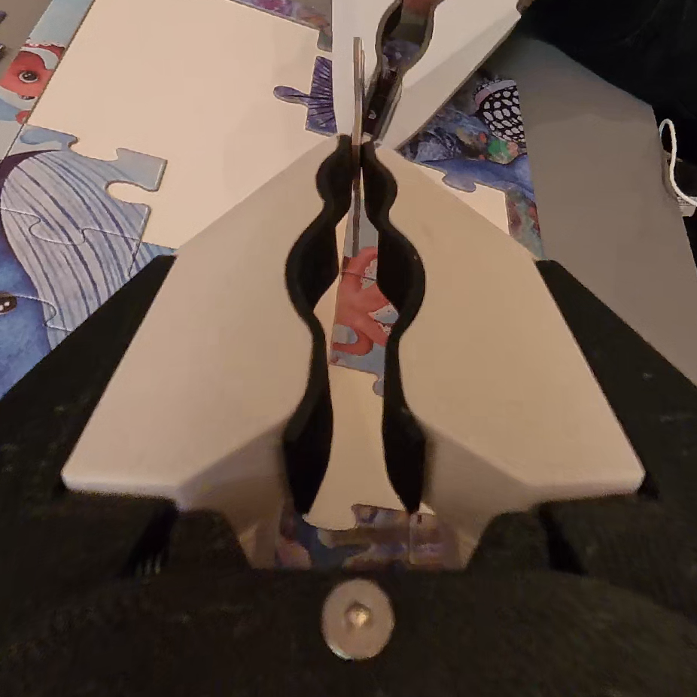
<question>depth check: the point at (x=281, y=479) beyond the puzzle tray located at (x=193, y=62)?</question>
<answer>no</answer>
<question>So how far away from us is the point at (x=667, y=272) in this picture?</question>
<answer>Looks like 28 cm.</answer>
<question>Can you measure the puzzle tray located at (x=193, y=62) to the point at (x=311, y=691)?</question>
<answer>Best guess: 24 cm.</answer>
<question>which one closer to camera, the point at (x=462, y=382) or the point at (x=311, y=691)?</question>
<answer>The point at (x=311, y=691) is closest.</answer>
<question>What distance is the point at (x=433, y=74) from the camera at?</question>
<answer>Somewhere near 16 cm.</answer>
<question>In terms of distance to the camera, which is greater: the point at (x=205, y=456) or the point at (x=338, y=204)?</question>
<answer>The point at (x=338, y=204), I'd say.</answer>
<question>Estimate the real-world distance between the point at (x=338, y=204) and the point at (x=433, y=74).</question>
<answer>About 8 cm apart.</answer>
